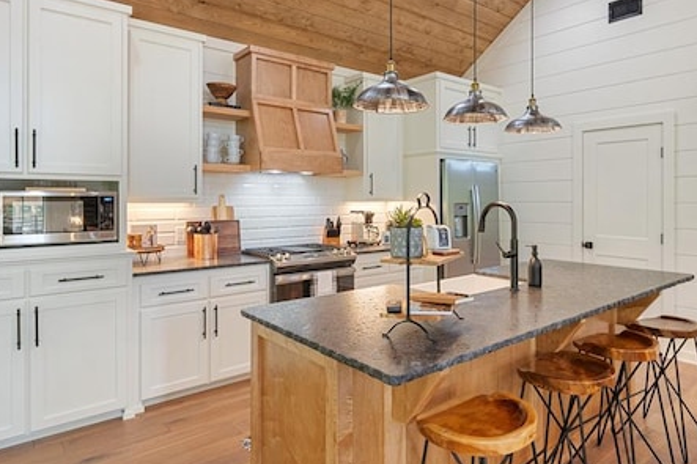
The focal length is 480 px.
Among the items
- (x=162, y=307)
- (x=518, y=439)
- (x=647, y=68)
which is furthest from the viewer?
(x=647, y=68)

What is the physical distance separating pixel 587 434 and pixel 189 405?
8.31 feet

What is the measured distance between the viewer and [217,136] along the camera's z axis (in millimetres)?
4038

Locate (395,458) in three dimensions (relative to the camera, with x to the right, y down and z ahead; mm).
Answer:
(163, 756, 1643)

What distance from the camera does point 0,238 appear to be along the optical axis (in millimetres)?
2831

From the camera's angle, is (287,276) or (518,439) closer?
(518,439)

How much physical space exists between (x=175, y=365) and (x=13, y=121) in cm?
180

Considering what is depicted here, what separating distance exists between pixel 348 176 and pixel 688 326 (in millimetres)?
3146

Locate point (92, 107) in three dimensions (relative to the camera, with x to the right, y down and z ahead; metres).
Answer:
(-1.57, -0.77, 3.03)

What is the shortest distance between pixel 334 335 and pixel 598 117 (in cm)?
398

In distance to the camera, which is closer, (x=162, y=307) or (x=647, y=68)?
(x=162, y=307)

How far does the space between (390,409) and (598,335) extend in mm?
1527

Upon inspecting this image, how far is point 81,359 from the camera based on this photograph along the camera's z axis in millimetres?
3068

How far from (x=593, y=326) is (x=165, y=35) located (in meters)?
3.44

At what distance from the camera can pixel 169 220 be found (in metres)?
4.04

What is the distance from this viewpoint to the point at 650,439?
2.74m

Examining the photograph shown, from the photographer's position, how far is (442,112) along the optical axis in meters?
4.64

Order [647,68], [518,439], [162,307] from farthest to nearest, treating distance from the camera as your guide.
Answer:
[647,68], [162,307], [518,439]

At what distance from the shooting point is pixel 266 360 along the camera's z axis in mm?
2007

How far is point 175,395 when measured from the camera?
353cm

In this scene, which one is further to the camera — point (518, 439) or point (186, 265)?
point (186, 265)

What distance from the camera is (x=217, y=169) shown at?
12.8 ft

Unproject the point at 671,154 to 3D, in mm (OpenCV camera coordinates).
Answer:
(2812, -673, 3938)
